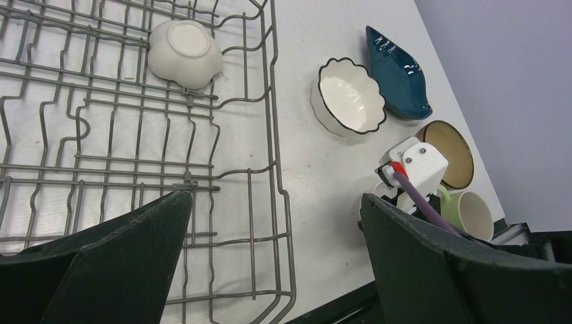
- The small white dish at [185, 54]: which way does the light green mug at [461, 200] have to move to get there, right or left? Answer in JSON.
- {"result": "left"}
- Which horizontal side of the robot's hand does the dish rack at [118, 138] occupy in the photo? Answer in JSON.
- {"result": "left"}
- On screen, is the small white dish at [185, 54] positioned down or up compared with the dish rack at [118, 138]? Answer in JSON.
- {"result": "up"}
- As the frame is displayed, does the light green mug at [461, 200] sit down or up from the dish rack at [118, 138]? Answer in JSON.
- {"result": "down"}
